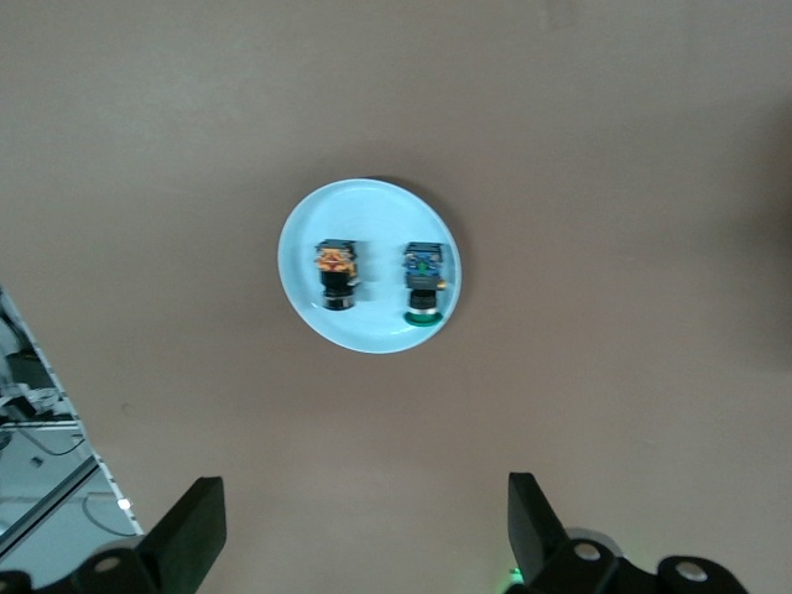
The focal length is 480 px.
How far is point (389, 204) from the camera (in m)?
0.458
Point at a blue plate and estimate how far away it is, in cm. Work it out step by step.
Position in the image: (369, 267)
Edges: (277, 266), (462, 266)
Span in the image = 462 - 277 = 185 px
Real span ~ 18.8 cm
Depth = focal length * real span / span in the image = 480 * 18.8 / 185 = 48.8 cm
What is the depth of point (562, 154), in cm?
41.1
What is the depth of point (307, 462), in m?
0.626
